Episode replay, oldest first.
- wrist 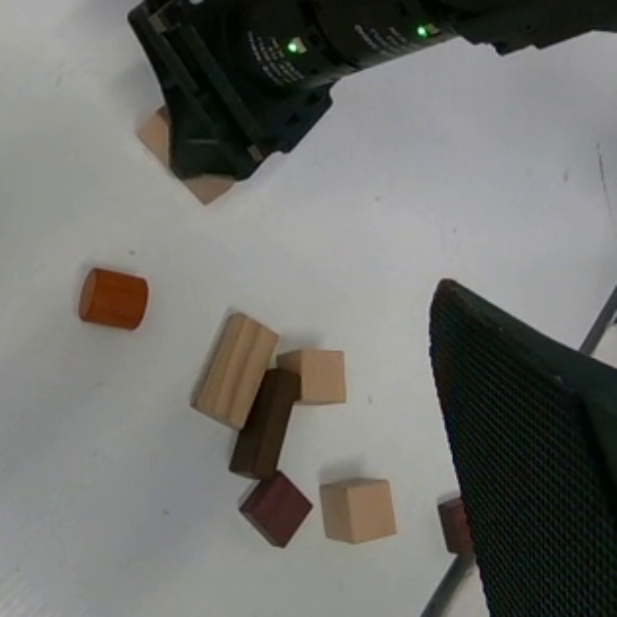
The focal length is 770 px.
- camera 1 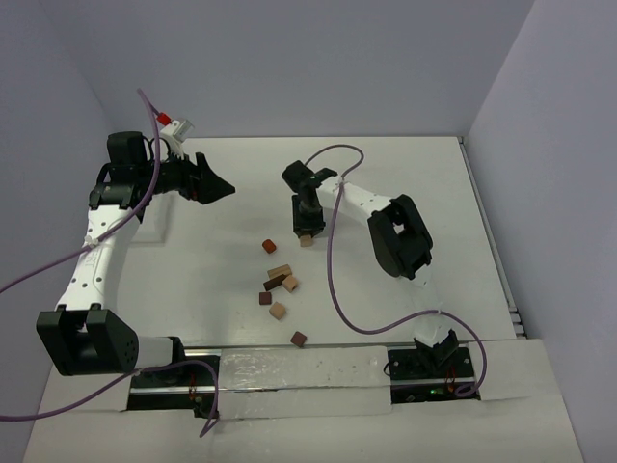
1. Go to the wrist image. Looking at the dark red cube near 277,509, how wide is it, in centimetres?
Somewhere near 3.3 centimeters.
